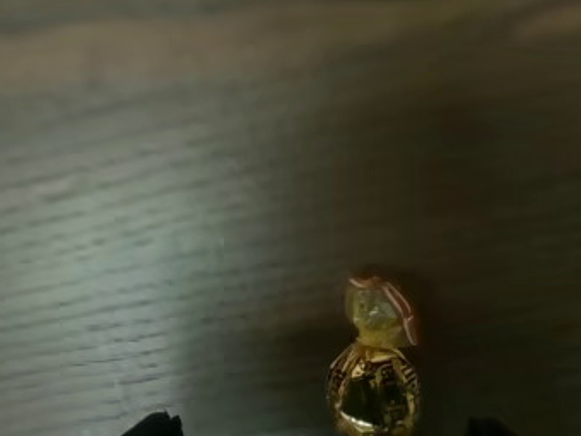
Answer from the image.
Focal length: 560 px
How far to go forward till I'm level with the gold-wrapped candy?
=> I'd say 0.024 m.
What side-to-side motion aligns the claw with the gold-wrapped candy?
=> I'd say 0.009 m right.
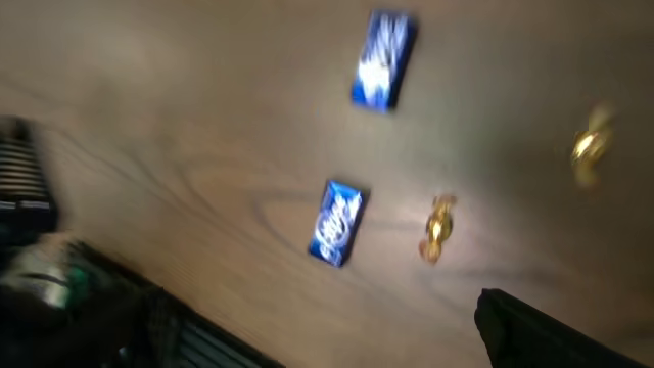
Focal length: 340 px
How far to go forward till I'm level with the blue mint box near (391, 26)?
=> I'd say 0.223 m.
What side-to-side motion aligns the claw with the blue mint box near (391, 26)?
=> I'd say 0.049 m right.
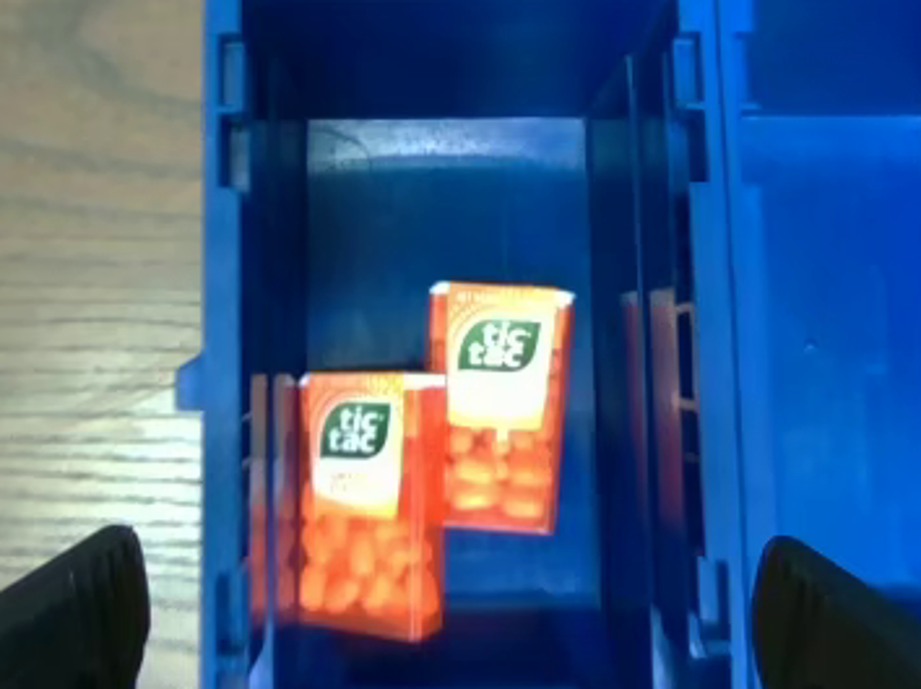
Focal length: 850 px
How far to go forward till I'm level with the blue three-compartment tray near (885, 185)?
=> I'd say 0.165 m.
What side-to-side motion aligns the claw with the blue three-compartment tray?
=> I'd say 0.120 m right.
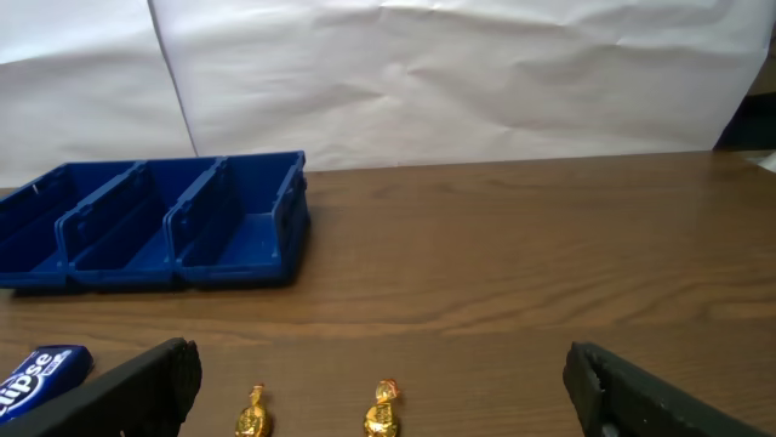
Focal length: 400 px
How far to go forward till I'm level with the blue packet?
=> I'd say 0.119 m.
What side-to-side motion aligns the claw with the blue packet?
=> I'd say 0.240 m left.
